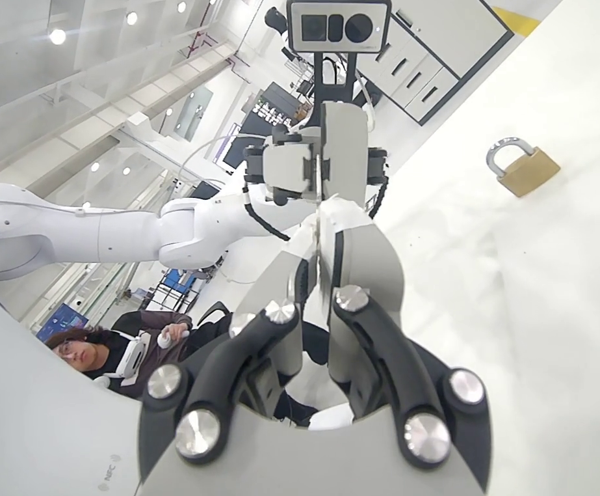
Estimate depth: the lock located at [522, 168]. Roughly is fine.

The camera is 28 centimeters from the lock located at [522, 168].

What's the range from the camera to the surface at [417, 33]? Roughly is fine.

About 162 centimeters from the camera.

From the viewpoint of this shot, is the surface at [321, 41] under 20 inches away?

Yes.

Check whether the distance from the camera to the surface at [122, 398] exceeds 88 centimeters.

No.

